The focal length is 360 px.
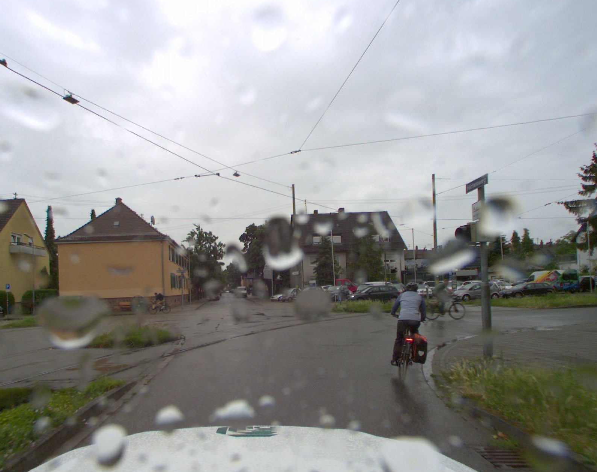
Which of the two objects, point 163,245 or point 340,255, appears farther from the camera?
point 340,255

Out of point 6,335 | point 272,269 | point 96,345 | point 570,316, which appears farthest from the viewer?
point 272,269

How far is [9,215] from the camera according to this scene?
37460 millimetres

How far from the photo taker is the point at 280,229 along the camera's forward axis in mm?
59293

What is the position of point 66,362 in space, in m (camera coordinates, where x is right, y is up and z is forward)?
(-5.28, -2.81, 7.30)

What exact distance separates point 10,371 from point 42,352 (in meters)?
2.30

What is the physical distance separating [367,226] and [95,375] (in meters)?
52.3

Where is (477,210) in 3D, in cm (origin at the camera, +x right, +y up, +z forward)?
(357, 44, 824)

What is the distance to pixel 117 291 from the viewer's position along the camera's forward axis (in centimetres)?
3176

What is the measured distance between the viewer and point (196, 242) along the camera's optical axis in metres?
59.4

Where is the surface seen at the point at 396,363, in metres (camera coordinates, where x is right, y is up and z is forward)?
(1.69, -2.21, 6.47)

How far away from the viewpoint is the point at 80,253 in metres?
31.5

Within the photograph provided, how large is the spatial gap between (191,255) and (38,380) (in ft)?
171

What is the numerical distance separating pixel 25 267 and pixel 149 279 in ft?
65.7

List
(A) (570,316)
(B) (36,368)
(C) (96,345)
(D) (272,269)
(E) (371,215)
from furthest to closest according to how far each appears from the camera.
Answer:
(E) (371,215), (D) (272,269), (A) (570,316), (C) (96,345), (B) (36,368)

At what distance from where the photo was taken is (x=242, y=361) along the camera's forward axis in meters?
7.40

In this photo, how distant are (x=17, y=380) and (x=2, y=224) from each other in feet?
136

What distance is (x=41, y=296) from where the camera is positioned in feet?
96.9

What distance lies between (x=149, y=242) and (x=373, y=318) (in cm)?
2403

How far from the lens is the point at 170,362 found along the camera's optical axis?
7.24 meters

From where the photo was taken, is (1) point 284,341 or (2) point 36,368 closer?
(2) point 36,368

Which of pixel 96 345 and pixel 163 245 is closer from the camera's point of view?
pixel 96 345

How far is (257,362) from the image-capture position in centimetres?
738
